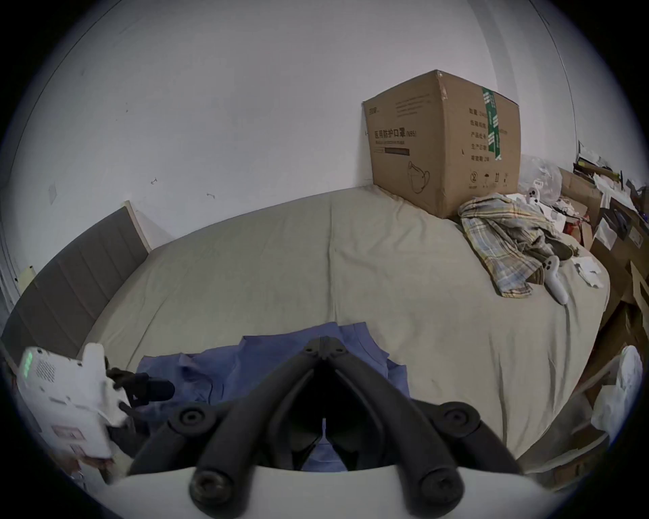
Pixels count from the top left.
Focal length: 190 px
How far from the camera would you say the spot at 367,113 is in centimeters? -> It's 82.8 cm away.
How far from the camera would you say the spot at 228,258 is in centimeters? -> It's 57.0 cm away.
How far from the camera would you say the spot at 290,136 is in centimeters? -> It's 85.4 cm away.
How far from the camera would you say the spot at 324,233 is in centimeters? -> It's 58.4 cm away.
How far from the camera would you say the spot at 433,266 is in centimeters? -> It's 37.6 cm away.
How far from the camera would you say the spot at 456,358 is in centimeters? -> It's 20.6 cm away.
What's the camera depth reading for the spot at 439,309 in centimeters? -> 28.4 cm from the camera.
